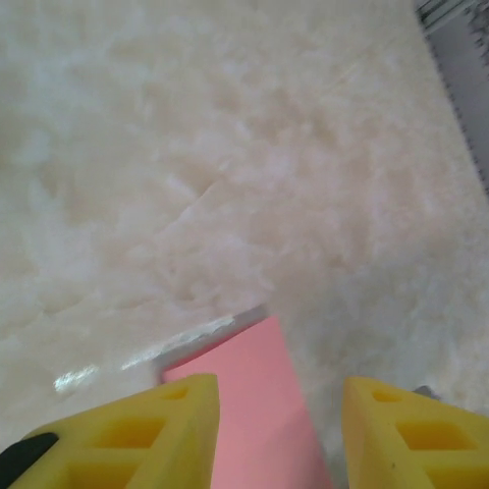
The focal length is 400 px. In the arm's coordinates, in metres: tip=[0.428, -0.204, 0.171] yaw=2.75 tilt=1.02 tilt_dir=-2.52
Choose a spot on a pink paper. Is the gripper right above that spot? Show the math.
Pink paper: pixel (267, 445)
Where the gripper would land: (78, 392)
Offset right in the image ≈ 0.125 m
Offset up in the image ≈ -0.033 m
Image right, in the arm's axes = (cos(yaw), sin(yaw)) = (cos(2.75), sin(2.75)) = (-0.924, 0.382)
Image up, in the arm's axes = (-sin(yaw), cos(yaw)) = (-0.382, -0.924)
Move = offset right * image right + offset up * image up = 0.125 * (-0.924, 0.382) + (-0.033) * (-0.382, -0.924) = (-0.103, 0.078) m
Target = tip + move = (0.428, -0.204) + (-0.103, 0.078) = (0.325, -0.126) m
Length of the move = sqrt((-0.103)^2 + 0.078^2) = 0.129 m
Lined up (within 0.02 m)? 0.129 >= 0.02, so no
